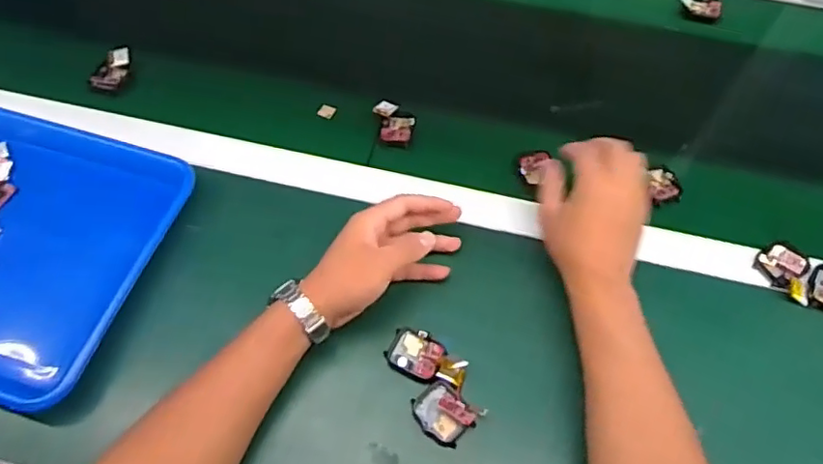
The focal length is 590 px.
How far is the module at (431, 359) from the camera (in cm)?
49.3
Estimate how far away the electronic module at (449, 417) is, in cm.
47.2
